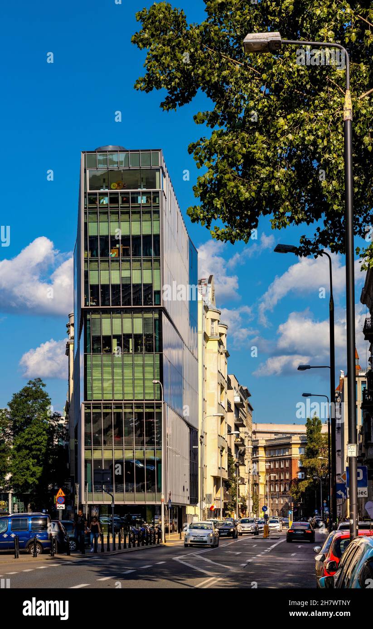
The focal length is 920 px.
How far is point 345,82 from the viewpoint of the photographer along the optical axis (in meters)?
16.7

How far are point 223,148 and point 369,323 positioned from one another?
48.4m

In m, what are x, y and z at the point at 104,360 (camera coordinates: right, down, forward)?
(-6.70, 3.79, 75.12)

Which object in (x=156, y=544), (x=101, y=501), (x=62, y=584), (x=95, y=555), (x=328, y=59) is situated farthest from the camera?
(x=101, y=501)

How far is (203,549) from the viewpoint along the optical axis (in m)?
47.2

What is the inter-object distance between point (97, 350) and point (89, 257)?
25.1 feet

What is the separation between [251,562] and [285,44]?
2143 cm

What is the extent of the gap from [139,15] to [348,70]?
4.92 m

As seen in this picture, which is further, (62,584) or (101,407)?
(101,407)

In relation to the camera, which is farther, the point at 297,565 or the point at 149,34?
the point at 297,565

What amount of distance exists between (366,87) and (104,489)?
190 ft

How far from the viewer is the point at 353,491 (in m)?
14.3

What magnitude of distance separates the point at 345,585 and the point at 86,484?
65.9 m

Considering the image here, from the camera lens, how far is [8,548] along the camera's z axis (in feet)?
133

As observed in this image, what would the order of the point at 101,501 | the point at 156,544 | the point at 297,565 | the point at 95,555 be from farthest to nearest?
the point at 101,501 → the point at 156,544 → the point at 95,555 → the point at 297,565

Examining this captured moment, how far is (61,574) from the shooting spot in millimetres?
25219

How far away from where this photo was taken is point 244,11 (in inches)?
701

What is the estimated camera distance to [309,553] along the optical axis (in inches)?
1785

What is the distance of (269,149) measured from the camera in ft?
56.6

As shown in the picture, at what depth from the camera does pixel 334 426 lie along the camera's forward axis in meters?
40.8

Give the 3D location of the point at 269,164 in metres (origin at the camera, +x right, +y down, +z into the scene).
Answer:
(1.58, -2.84, 17.41)

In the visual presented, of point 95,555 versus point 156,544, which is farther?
point 156,544

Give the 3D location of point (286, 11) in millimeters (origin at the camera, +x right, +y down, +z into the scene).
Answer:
(1875, -5714, 17297)
